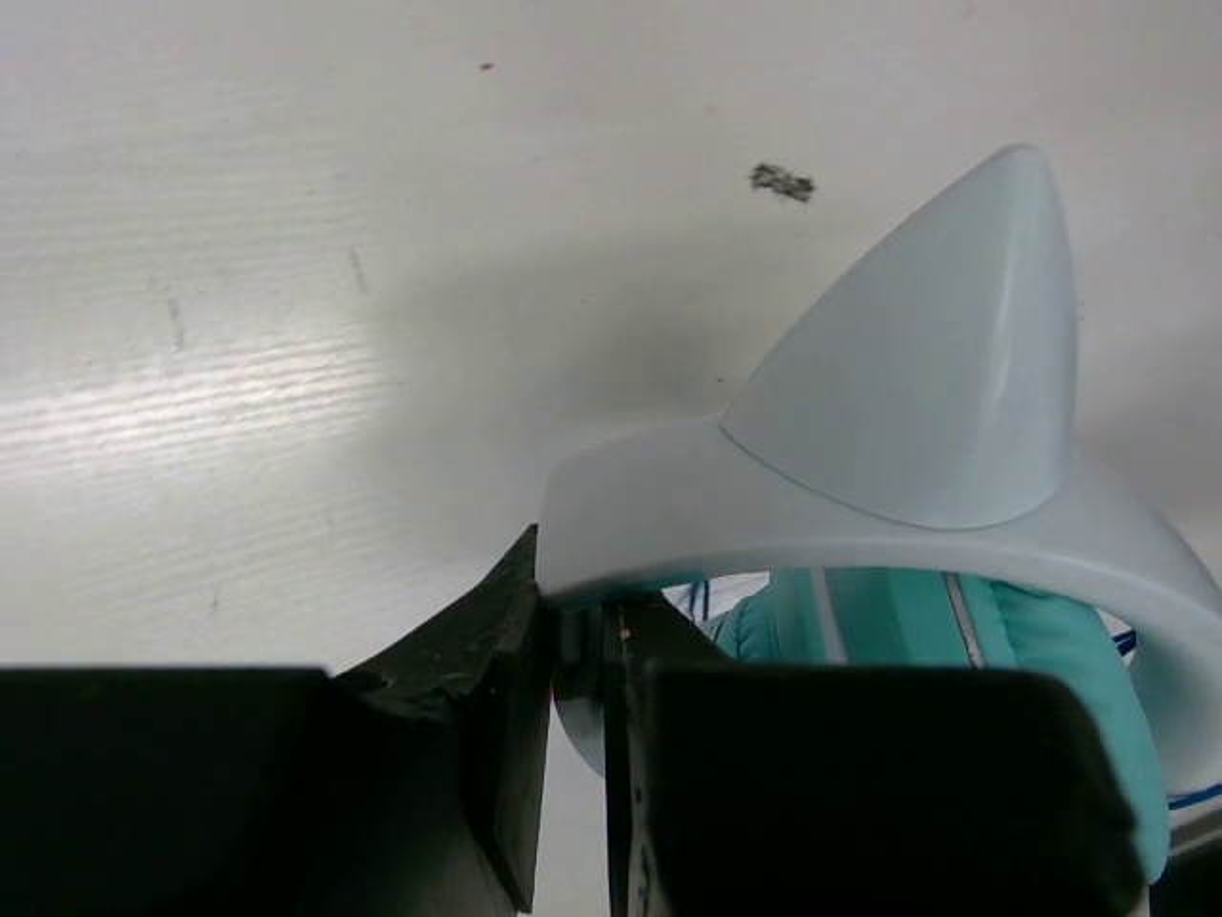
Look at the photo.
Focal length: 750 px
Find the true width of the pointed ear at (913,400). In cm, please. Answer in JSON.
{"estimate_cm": 4.3}
